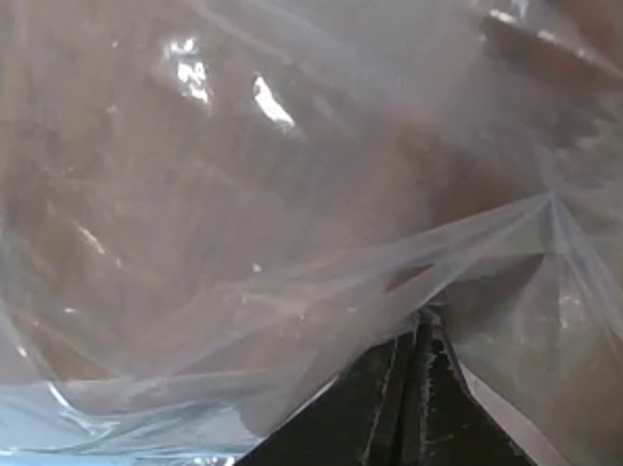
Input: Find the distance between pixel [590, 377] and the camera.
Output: 0.137 metres
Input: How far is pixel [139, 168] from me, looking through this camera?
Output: 0.147 metres
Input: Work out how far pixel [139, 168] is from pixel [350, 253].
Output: 0.039 metres
